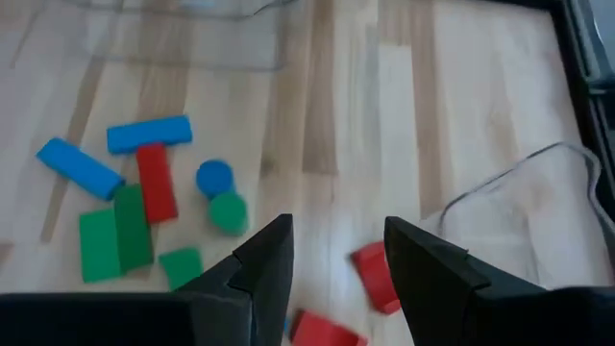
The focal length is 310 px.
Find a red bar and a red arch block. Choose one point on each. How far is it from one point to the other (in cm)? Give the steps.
Red bar: pixel (155, 173), depth ≈ 29.0 cm
Red arch block: pixel (368, 258), depth ≈ 28.5 cm
Gap across the image ≈ 21.4 cm
Depth gap = 29.0 - 28.5 = 0.5 cm
Distance = √(gap across the image² + depth gap²) = √(21.4² + 0.5²) = 21.4 cm
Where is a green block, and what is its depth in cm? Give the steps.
Location: (180, 260)
Edge pixels: (166, 272), (200, 260)
Apparent size = √((200 - 166)² + (272 - 260)²) = 36 px
Physical size ≈ 2.9 cm
Depth = focal length × physical size / apparent size = 310 × 2.9 / 36 = 25.0 cm
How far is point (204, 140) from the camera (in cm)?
32.3
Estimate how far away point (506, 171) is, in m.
0.366
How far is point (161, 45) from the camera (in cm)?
34.8
